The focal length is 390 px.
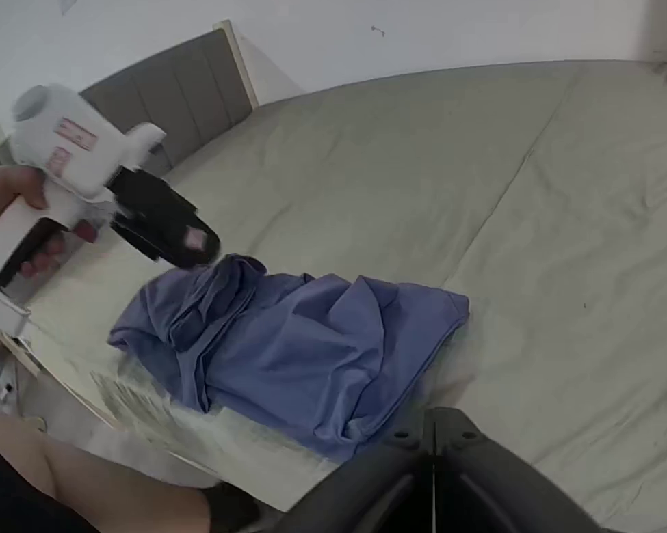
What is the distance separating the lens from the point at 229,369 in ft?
1.079

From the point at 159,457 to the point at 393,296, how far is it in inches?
37.23

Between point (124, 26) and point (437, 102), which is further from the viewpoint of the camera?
point (124, 26)

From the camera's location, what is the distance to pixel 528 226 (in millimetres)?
398

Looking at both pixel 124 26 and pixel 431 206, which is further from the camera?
pixel 124 26

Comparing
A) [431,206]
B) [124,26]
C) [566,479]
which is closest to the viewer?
[566,479]

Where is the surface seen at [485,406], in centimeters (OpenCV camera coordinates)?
(11.0, 10.7, 26.4)

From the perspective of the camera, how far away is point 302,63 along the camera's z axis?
1.349 meters

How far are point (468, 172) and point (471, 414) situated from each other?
0.381 meters

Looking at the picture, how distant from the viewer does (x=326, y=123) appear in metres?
0.954

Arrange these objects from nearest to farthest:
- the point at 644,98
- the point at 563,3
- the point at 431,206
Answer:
1. the point at 431,206
2. the point at 644,98
3. the point at 563,3

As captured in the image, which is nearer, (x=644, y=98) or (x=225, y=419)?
(x=225, y=419)

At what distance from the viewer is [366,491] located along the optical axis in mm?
72

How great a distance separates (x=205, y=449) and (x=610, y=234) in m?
0.508

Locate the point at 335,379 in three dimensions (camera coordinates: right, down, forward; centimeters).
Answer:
(-0.1, 8.3, 28.2)

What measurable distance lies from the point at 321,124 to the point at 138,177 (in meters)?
0.703

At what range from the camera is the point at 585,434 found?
21.3cm

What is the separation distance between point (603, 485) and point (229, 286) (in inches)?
13.99

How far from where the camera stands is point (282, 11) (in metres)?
1.241

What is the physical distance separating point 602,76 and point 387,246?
0.798 metres

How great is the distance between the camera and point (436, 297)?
323 millimetres

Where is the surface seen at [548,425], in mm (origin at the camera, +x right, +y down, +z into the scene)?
(147, 117, 231)

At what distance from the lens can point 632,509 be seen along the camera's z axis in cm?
16.1
